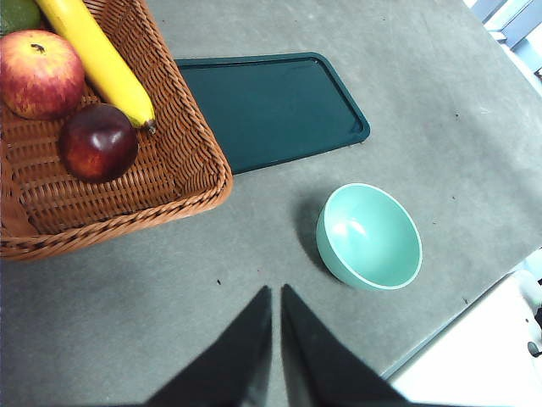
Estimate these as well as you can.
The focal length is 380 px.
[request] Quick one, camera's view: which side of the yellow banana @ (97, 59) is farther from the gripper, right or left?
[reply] Left.
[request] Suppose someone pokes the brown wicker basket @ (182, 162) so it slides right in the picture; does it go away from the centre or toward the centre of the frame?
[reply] Toward the centre.
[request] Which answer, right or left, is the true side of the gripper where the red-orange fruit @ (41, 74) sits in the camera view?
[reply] Left.
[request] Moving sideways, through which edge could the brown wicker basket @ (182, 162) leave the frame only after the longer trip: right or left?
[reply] Right.
